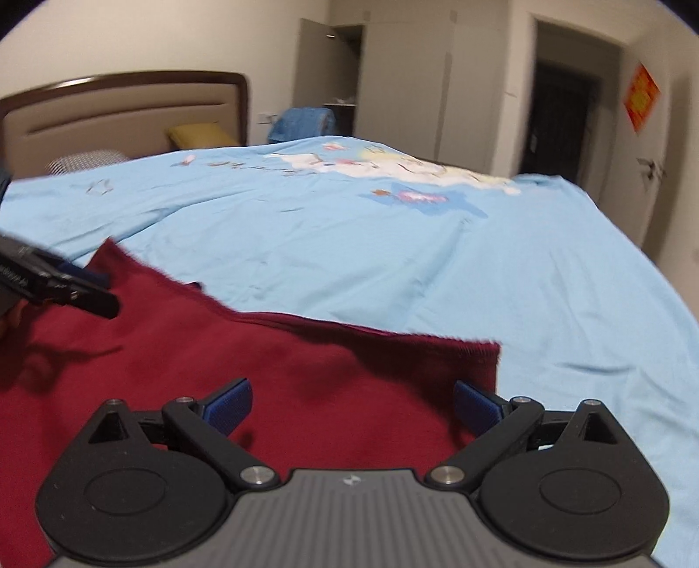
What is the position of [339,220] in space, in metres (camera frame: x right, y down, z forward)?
(-0.020, -0.129, 0.500)

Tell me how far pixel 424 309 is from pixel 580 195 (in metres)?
0.94

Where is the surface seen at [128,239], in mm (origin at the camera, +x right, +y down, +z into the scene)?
(-338, -95, 398)

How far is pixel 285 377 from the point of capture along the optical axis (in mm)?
190

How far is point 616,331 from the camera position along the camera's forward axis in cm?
26.6

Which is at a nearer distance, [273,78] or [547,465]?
[547,465]

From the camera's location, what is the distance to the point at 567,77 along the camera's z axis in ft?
8.40

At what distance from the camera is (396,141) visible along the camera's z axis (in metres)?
2.65

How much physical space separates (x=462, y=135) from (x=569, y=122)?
2059 millimetres

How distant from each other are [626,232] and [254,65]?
10.059ft

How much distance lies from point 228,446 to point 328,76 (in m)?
3.59

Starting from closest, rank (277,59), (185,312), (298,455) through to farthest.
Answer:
(298,455)
(185,312)
(277,59)

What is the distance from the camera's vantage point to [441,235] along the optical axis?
0.46m

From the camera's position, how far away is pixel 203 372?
0.17m

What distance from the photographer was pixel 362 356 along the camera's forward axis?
0.20 meters

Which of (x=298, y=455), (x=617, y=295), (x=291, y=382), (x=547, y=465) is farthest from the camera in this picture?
(x=617, y=295)

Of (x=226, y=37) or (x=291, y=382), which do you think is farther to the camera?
(x=226, y=37)

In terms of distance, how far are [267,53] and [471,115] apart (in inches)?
71.35

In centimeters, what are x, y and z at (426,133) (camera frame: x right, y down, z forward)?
(63.9, -146.9, 248.9)

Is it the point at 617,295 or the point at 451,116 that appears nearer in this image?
the point at 617,295

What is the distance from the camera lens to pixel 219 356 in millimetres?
198

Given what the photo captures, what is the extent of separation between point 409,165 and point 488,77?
5.699 ft

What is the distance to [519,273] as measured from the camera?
37.3 centimetres
